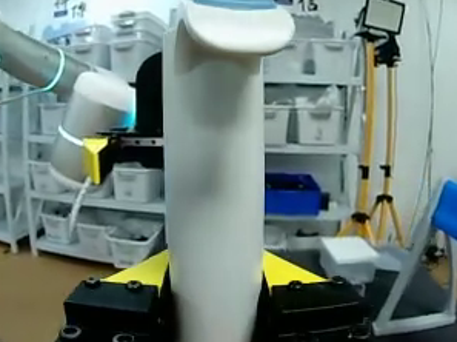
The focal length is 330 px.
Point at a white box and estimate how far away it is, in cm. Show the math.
Position in the image: (277, 114)
Opposite edges: (276, 105), (276, 144)
Size in pixels = 144 − 105 = 39 px
True size ≈ 22.6 cm
Depth = focal length × true size / size in pixels = 330 × 22.6 / 39 = 191.2 cm
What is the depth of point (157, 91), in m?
0.300
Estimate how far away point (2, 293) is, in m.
1.556
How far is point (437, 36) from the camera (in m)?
2.259
